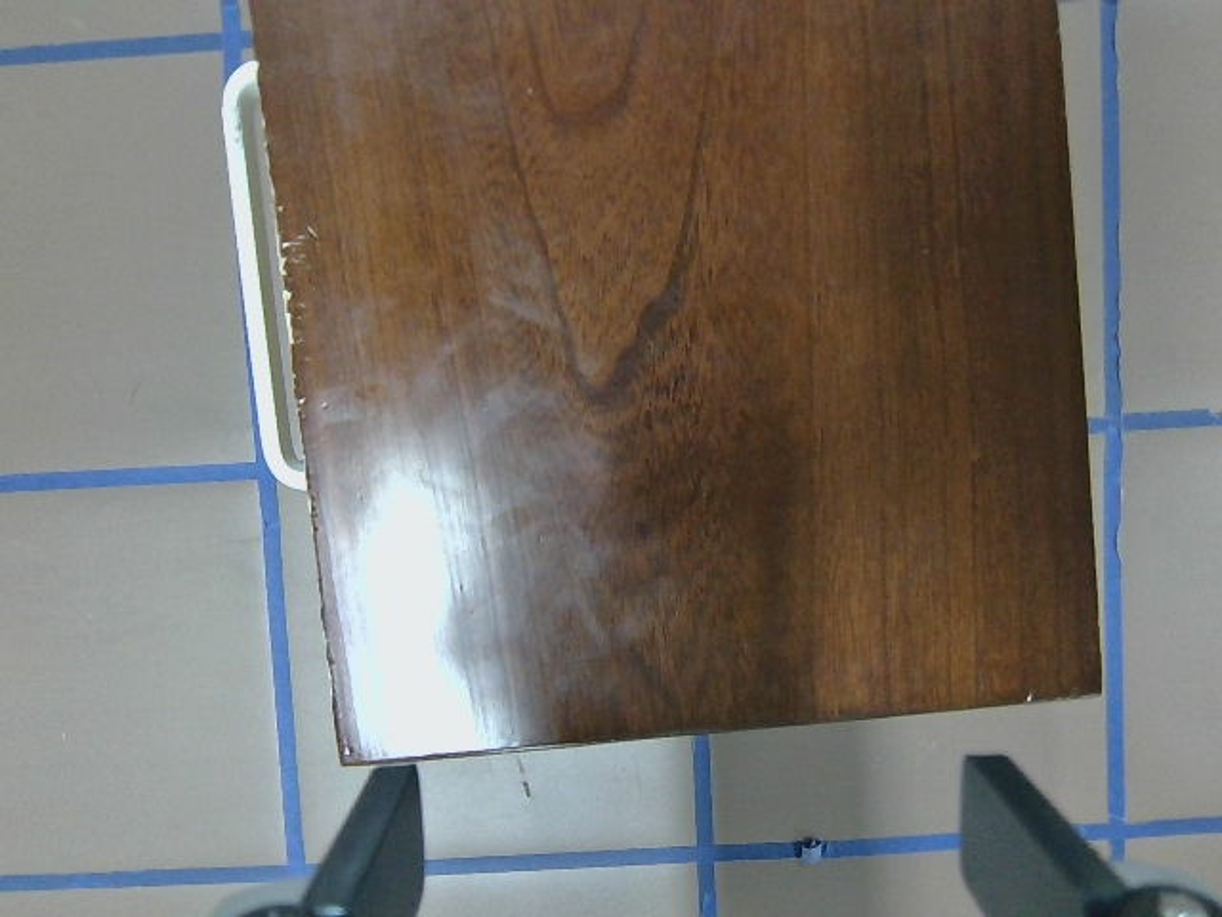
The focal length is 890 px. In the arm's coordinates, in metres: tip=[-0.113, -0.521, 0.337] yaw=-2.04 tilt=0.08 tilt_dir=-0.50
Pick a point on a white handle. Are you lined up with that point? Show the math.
White handle: pixel (239, 104)
Going straight down, the gripper lands at: (656, 624)
Error right in the image ≈ -0.153 m
Error up in the image ≈ 0.194 m
Image right, in the arm's axes = (cos(yaw), sin(yaw)) = (cos(-2.04), sin(-2.04)) = (-0.452, -0.892)
Image up, in the arm's axes = (-sin(yaw), cos(yaw)) = (0.892, -0.452)
Move = error right × image right + error up × image up = -0.153 × (-0.452, -0.892) + 0.194 × (0.892, -0.452) = (0.242, 0.049) m
Target = tip + move = (-0.113, -0.521) + (0.242, 0.049) = (0.129, -0.472) m
Distance to move = √(0.242² + 0.049²) = 0.247 m
Lined up (within 0.02 m)? 0.247 ≥ 0.02, so no
